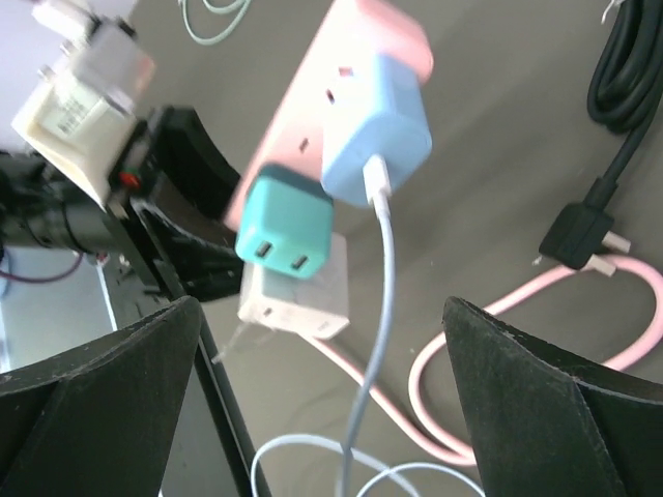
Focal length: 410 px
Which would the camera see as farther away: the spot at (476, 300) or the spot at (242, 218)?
The spot at (476, 300)

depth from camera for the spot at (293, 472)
35.5cm

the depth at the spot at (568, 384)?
7.4cm

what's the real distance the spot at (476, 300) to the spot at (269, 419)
22.1cm

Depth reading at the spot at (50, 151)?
17.1cm

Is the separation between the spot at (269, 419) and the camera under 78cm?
Yes

